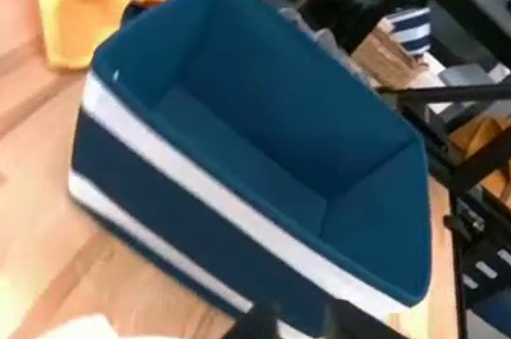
check: width of the bin at pixel (256,158) < 10 cm? Answer: no
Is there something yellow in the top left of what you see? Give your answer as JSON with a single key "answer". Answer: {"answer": "yes"}
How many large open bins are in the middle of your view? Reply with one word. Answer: One
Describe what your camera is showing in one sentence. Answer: An empty blue fabric storage bin with white stripes sits tilted in view on a light wooden surface, with a black rack and assorted items behind it.
